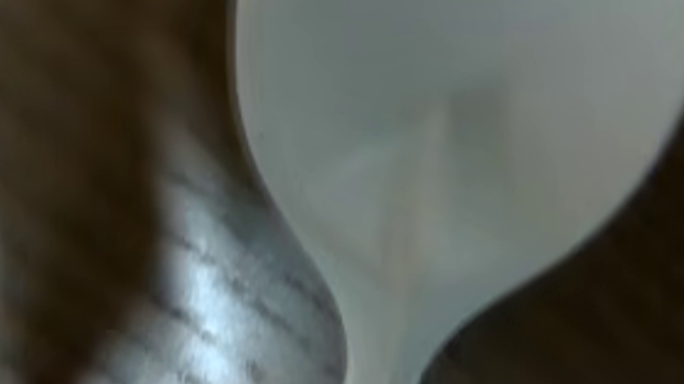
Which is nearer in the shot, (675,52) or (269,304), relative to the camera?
(675,52)

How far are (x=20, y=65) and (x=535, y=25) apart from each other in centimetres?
5.1

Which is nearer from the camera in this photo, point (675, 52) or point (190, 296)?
point (675, 52)

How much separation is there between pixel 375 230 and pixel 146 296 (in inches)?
1.13

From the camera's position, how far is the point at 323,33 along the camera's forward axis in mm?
74

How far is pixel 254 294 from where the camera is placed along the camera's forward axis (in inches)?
3.55

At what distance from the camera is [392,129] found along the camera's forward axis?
0.253ft

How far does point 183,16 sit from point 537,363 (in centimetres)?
5.4

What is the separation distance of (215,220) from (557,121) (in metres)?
0.037

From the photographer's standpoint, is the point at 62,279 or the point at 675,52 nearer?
the point at 675,52

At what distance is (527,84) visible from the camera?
0.239 feet

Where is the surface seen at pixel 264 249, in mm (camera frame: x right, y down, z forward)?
(-8, 6, 88)

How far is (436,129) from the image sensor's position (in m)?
0.076

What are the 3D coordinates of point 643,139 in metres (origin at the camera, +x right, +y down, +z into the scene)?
(0.027, -0.005, 0.072)

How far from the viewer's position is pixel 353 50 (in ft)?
0.244

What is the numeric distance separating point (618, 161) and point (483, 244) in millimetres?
15

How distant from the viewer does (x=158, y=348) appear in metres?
0.094

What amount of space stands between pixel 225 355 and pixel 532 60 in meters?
0.049

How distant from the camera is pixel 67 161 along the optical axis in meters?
0.085

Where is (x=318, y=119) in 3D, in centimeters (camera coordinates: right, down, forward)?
(-0.2, -0.7, 7.7)

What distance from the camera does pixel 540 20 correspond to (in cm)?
7.0
